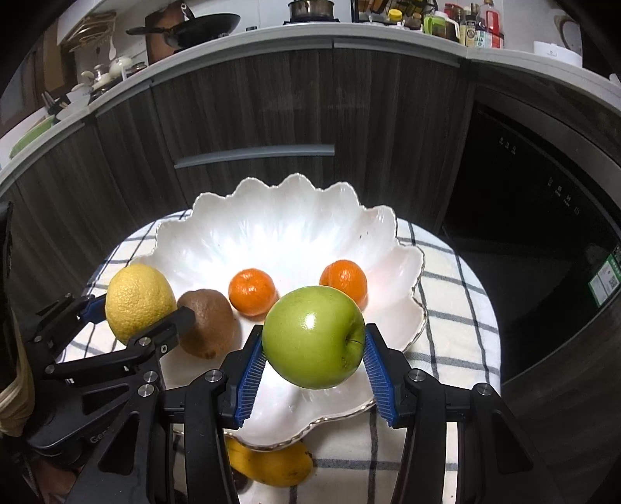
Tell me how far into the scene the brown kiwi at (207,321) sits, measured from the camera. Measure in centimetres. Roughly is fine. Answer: Its depth is about 18 centimetres.
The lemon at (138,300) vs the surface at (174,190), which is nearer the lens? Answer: It looks like the lemon at (138,300) is nearer.
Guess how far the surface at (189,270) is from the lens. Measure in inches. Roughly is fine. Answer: Approximately 10 inches.
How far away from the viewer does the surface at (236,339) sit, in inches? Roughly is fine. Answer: Somewhere near 8 inches.
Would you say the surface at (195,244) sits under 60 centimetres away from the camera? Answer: yes
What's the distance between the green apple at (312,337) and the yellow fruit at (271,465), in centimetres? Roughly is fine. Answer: roughly 12 centimetres
